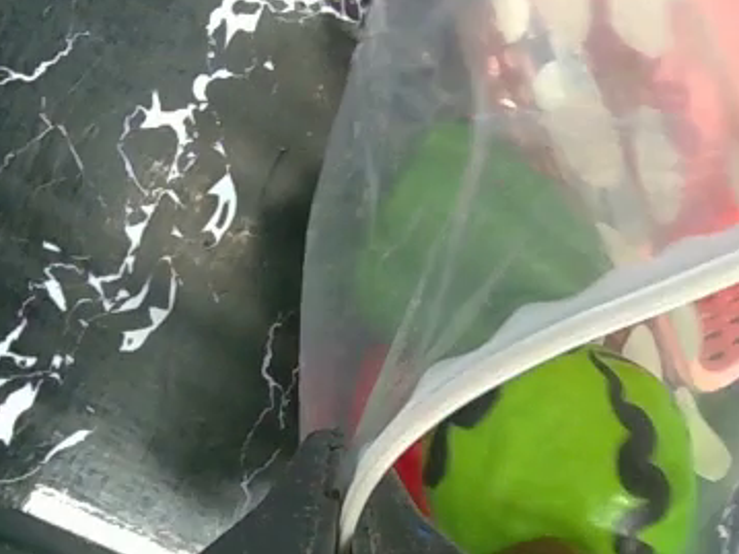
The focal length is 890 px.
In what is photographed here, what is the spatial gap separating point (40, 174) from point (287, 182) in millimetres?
92

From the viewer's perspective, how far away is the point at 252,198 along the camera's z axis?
0.350 metres

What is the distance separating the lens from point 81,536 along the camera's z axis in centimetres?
32.3

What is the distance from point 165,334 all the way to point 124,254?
3.4cm

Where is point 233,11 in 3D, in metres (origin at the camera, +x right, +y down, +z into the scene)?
(-0.052, -0.101, 0.348)

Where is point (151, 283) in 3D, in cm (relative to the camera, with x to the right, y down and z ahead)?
(-8.2, 0.3, 33.5)

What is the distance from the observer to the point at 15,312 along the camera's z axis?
1.037ft

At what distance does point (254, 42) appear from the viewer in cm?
35.1

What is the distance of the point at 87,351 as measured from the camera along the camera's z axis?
32.5 centimetres

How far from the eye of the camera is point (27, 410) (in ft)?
1.040

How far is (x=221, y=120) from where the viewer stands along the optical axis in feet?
1.133

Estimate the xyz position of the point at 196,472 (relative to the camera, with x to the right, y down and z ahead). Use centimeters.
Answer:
(-6.7, 7.6, 34.0)

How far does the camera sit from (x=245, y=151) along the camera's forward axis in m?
0.349

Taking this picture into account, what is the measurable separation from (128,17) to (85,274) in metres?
0.096

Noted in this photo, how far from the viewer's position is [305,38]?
35.9cm

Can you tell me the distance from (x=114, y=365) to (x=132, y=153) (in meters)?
0.079

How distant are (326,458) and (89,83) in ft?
0.791

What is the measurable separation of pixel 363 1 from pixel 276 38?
4.0 centimetres
